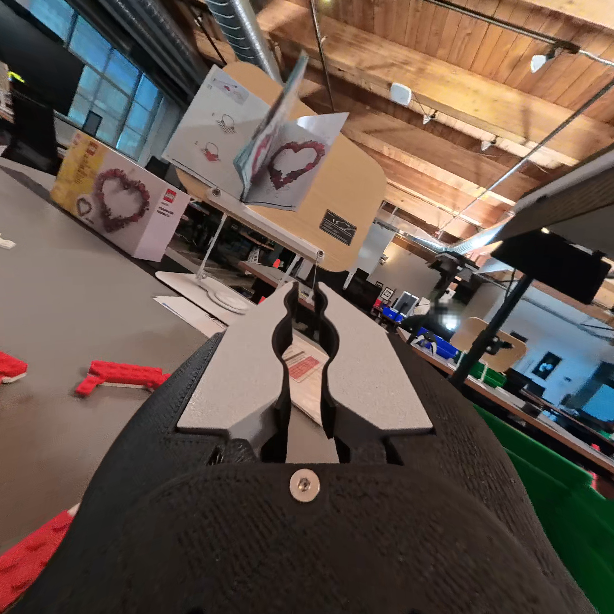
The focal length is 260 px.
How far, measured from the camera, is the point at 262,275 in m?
1.727

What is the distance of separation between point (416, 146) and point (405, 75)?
127.5 centimetres

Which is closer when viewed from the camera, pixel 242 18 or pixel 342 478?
pixel 342 478

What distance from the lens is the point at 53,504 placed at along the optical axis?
120mm

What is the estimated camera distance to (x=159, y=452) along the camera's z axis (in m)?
0.059

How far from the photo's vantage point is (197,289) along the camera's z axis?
46.2cm

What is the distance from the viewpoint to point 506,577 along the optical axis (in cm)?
4.0

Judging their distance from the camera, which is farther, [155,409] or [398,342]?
[398,342]

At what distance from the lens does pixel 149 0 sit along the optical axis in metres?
3.660

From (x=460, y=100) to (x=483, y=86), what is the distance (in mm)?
244

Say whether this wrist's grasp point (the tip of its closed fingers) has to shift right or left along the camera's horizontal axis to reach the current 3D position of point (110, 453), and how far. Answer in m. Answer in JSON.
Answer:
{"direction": "left", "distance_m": 0.045}

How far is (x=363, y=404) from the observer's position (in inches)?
2.76

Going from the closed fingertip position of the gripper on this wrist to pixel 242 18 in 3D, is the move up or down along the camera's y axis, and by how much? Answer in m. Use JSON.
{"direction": "up", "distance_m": 2.915}

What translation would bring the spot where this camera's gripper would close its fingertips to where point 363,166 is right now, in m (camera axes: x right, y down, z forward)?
(0.105, -0.247, 0.326)

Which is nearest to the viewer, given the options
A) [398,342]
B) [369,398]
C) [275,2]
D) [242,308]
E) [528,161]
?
[369,398]

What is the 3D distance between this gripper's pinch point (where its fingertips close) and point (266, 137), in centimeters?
29.9

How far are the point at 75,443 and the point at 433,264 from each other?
1.759 m

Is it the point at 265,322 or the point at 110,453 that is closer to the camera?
the point at 110,453

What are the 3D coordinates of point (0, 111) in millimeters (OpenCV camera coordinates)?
(-2710, -1729, 2278)

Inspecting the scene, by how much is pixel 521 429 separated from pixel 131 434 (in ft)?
6.644

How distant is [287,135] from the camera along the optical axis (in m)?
0.428

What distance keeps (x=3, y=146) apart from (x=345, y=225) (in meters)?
3.190

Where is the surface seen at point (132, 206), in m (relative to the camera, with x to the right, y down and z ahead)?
(-0.299, -0.171, 0.441)

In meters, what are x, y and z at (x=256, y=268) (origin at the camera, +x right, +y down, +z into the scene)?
(-0.363, -0.282, 1.867)

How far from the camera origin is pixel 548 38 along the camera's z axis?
2.072 meters

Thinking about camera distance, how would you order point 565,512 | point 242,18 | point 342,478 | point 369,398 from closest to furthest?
point 342,478
point 369,398
point 565,512
point 242,18

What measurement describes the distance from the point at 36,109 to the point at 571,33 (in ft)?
12.963
